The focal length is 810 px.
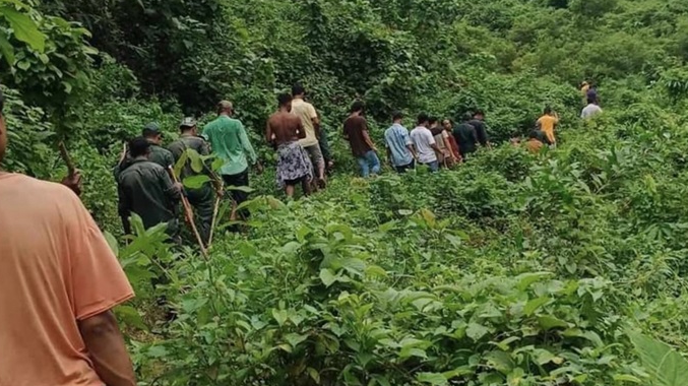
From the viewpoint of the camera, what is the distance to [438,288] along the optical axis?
3.46 m

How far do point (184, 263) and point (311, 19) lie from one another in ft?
44.2

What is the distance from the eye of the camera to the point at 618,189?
7.58 m

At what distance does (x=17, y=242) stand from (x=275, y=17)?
16151mm

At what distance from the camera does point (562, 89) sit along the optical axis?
20.3 meters

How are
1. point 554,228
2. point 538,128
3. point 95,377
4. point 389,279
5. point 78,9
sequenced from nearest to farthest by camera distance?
point 95,377 < point 389,279 < point 554,228 < point 78,9 < point 538,128

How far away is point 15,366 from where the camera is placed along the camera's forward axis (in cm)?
181

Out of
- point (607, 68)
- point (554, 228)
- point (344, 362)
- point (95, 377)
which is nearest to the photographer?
point (95, 377)

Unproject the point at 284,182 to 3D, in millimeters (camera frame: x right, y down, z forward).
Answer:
(-696, -124, 9402)

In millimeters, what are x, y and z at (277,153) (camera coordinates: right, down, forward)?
(-774, -458, 9488)

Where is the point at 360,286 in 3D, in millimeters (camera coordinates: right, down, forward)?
(64, 369, 3181)

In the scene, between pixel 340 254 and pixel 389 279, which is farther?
pixel 389 279

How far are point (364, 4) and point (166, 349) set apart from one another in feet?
50.4

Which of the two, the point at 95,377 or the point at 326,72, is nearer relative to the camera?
the point at 95,377

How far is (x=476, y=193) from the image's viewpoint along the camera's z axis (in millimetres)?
9223

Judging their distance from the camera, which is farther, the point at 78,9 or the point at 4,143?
the point at 78,9

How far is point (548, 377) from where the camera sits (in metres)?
2.87

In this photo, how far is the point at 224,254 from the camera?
4338 mm

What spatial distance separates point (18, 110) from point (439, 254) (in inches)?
107

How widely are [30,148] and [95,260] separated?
2815 millimetres

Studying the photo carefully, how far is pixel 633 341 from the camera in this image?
9.31 ft

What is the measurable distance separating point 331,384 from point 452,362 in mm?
472

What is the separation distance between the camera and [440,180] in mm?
9556
